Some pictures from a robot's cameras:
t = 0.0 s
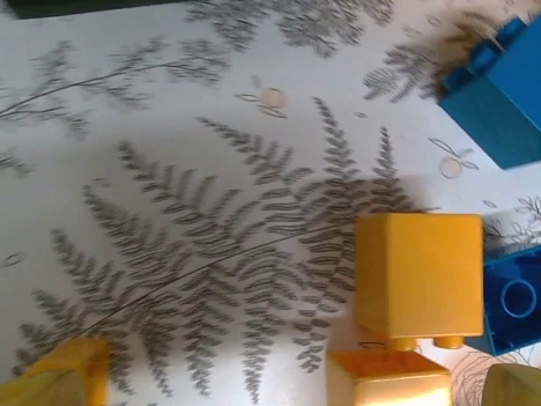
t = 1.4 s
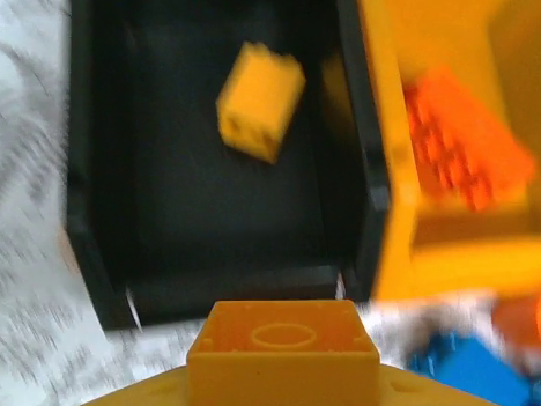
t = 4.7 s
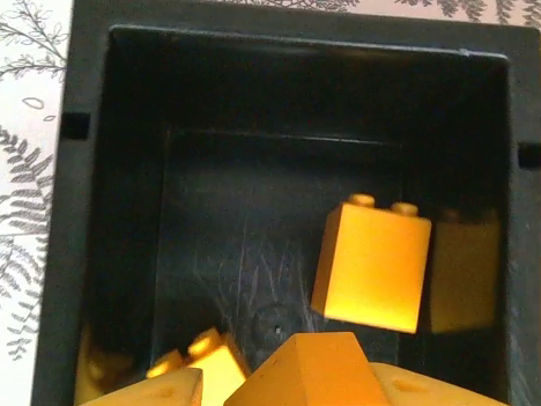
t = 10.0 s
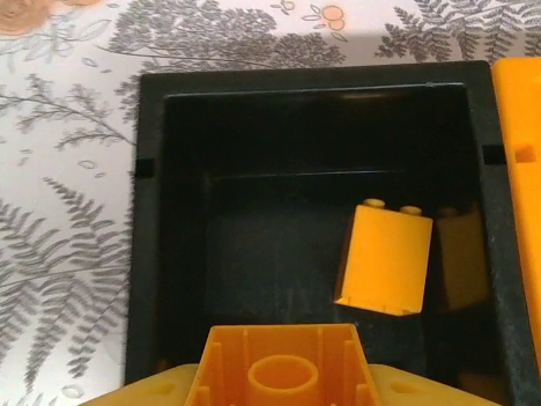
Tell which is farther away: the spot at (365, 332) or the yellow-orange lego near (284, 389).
The spot at (365, 332)
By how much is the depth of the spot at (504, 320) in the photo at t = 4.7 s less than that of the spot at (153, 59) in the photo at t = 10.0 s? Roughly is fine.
0.14 meters
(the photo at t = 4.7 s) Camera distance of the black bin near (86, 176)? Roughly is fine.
Around 0.11 meters
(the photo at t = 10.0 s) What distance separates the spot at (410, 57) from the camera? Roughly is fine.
Around 0.24 meters
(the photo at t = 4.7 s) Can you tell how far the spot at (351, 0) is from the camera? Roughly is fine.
Around 0.20 meters
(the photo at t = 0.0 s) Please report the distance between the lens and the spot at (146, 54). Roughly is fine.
Around 0.16 meters
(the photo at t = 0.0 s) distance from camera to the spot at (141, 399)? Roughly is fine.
Around 0.15 meters
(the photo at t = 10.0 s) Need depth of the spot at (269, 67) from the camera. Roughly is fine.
Around 0.24 meters
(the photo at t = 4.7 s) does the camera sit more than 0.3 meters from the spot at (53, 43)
No
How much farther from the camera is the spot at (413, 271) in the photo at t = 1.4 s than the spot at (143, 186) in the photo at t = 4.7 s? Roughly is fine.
0.04 meters
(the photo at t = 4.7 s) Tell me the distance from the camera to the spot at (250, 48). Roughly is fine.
Around 0.12 meters
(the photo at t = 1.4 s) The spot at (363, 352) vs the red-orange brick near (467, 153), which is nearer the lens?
The spot at (363, 352)
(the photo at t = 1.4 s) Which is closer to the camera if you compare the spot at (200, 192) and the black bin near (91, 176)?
The black bin near (91, 176)
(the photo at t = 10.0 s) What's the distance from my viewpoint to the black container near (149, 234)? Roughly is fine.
Around 0.14 meters
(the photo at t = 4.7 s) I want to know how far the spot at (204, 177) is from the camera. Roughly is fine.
Around 0.18 meters
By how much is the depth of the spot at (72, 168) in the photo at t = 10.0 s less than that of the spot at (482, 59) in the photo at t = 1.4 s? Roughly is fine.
0.05 meters
